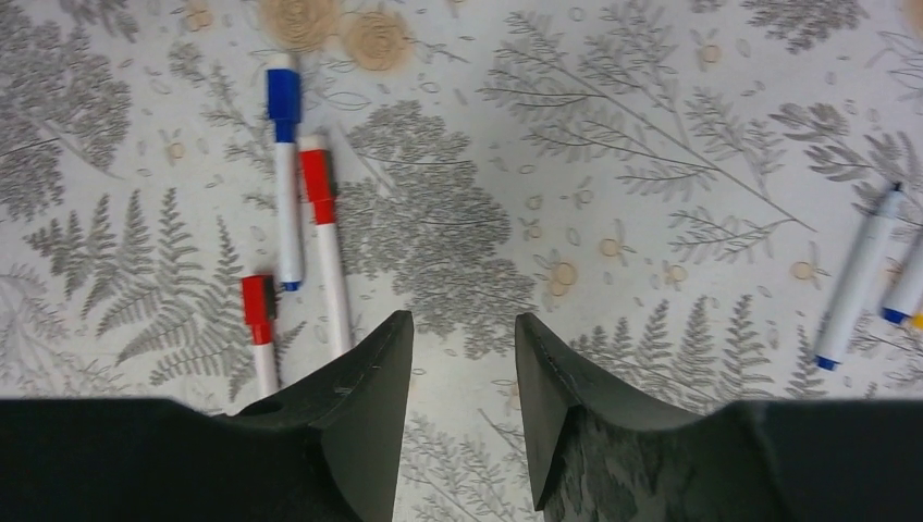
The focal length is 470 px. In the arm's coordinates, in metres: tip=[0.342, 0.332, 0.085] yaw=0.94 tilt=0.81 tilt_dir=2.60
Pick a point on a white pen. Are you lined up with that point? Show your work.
White pen: pixel (857, 280)
Going straight down, the gripper lands at: (480, 291)
Gap right in the image ≈ 0.172 m
Gap up in the image ≈ 0.007 m
Image right, in the arm's axes = (cos(yaw), sin(yaw)) = (cos(0.94), sin(0.94)) = (0.590, 0.808)
Image up, in the arm's axes = (-sin(yaw), cos(yaw)) = (-0.808, 0.590)
Move = gap right * image right + gap up * image up = 0.172 * (0.590, 0.808) + 0.007 * (-0.808, 0.590) = (0.096, 0.143) m
Goal = tip + move = (0.342, 0.332) + (0.096, 0.143) = (0.438, 0.475) m
Length of the move = sqrt(0.096^2 + 0.143^2) = 0.172 m
Lined up (within 0.02 m)? 0.172 >= 0.02, so no
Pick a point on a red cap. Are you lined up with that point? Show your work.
Red cap: pixel (258, 287)
Going straight down, the gripper lands at: (480, 291)
Gap right in the image ≈ -0.106 m
Gap up in the image ≈ 0.003 m
Image right, in the arm's axes = (cos(yaw), sin(yaw)) = (cos(0.94), sin(0.94)) = (0.590, 0.808)
Image up, in the arm's axes = (-sin(yaw), cos(yaw)) = (-0.808, 0.590)
Move = gap right * image right + gap up * image up = -0.106 * (0.590, 0.808) + 0.003 * (-0.808, 0.590) = (-0.065, -0.084) m
Goal = tip + move = (0.342, 0.332) + (-0.065, -0.084) = (0.277, 0.248) m
Length of the move = sqrt((-0.065)^2 + (-0.084)^2) = 0.106 m
Lined up (within 0.02 m)? 0.106 >= 0.02, so no
